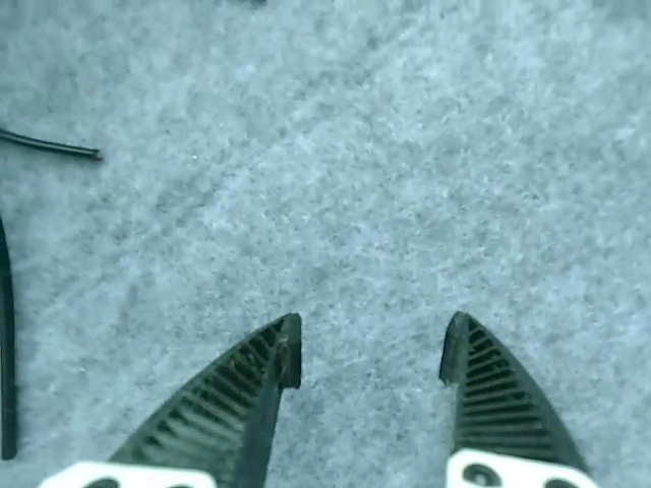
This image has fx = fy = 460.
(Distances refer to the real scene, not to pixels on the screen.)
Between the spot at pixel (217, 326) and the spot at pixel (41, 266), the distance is 63mm.
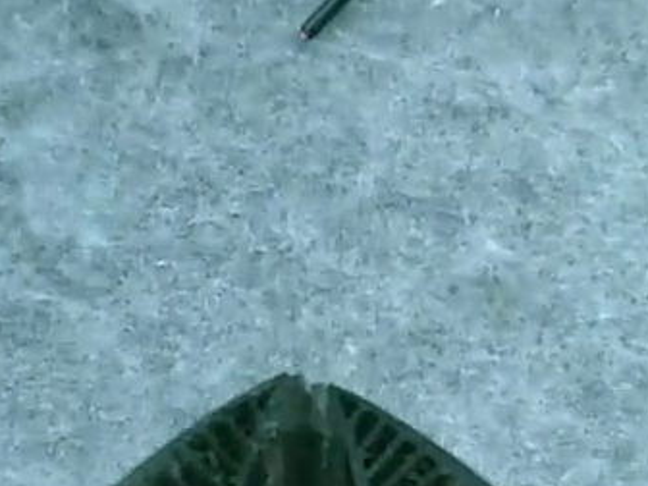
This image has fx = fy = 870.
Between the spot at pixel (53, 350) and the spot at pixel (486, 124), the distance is 97mm.
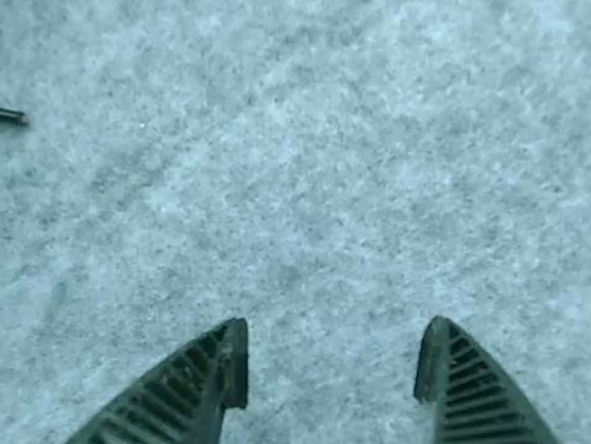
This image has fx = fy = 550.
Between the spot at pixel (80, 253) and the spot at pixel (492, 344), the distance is 105mm.
